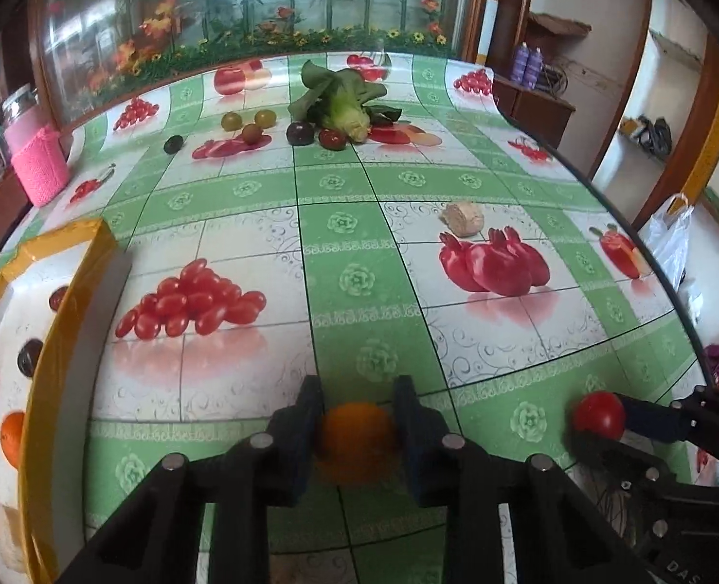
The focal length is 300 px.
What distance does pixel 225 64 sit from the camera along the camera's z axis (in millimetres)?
324

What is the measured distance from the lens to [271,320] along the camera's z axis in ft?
0.470

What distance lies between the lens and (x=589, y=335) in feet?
0.497

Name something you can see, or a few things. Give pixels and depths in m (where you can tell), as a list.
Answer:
- green-checked tablecloth [361,274]: 0.165 m
- yellow-rimmed tray [76,283]
- leafy green vegetable [346,101]: 0.256 m

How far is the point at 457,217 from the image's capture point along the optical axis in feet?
0.603

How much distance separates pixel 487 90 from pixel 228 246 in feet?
1.645

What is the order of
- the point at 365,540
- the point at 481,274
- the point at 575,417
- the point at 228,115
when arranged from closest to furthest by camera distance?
the point at 365,540
the point at 575,417
the point at 481,274
the point at 228,115

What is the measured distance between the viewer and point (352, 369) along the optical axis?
13.1 centimetres

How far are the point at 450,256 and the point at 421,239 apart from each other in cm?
2.1

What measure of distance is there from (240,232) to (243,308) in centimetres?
6.1

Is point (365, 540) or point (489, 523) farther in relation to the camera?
point (365, 540)

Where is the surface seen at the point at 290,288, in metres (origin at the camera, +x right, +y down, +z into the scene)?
(-0.037, -0.002, 0.156)

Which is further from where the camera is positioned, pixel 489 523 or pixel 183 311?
pixel 183 311

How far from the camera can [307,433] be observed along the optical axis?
0.275ft

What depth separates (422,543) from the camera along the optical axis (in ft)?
0.278

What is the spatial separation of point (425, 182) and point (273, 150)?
0.146 meters

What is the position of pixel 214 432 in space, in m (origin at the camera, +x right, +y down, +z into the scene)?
(-0.062, 0.060, 0.107)

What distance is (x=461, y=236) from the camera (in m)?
0.191
